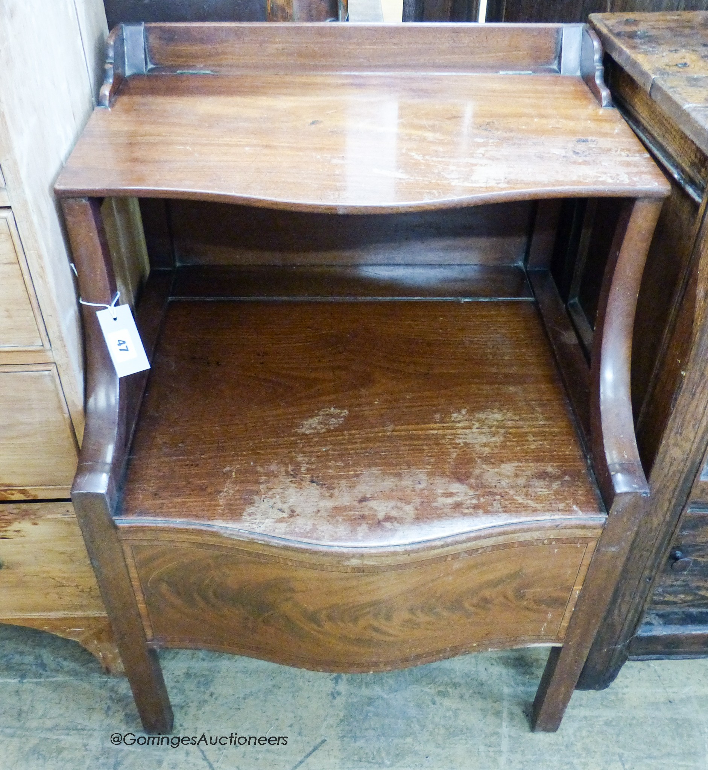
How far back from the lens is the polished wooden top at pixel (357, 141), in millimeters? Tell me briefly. Its depth is about 1114 mm.
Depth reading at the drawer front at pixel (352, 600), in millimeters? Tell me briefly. Roughly 1180 mm.
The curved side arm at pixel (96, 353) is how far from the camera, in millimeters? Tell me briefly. Around 1149 mm.
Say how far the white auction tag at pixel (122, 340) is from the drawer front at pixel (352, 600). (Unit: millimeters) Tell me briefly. 352 mm or so.
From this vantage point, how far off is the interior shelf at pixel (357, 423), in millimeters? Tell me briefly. The interior shelf at pixel (357, 423) sits about 1231 mm away.
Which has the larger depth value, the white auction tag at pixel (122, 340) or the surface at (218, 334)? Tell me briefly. The surface at (218, 334) lies farther out.
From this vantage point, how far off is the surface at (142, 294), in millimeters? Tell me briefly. Maybe 1380 mm.
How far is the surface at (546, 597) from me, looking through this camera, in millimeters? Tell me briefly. The surface at (546, 597) sits about 1214 mm away.
